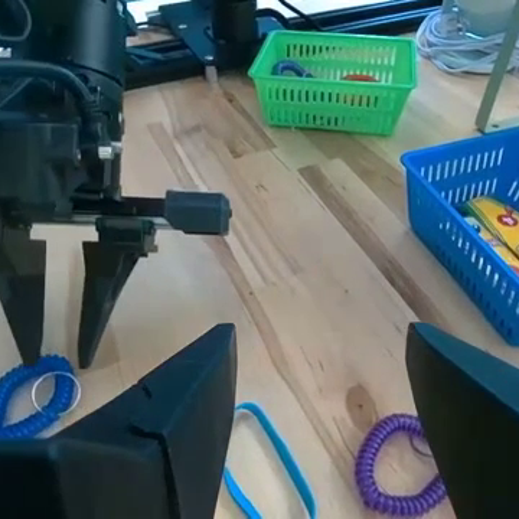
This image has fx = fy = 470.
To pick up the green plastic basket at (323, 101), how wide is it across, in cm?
Around 14.7 cm, I'd say.
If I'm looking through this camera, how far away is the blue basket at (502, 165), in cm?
36.6 cm or so.
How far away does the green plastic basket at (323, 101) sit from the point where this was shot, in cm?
Maybe 43.6 cm.
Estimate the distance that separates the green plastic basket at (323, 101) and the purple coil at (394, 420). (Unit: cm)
It comes to 30.0 cm.
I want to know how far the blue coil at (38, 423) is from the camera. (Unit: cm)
The depth is 24.9 cm.
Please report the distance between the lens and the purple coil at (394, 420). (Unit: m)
0.246 m or so.
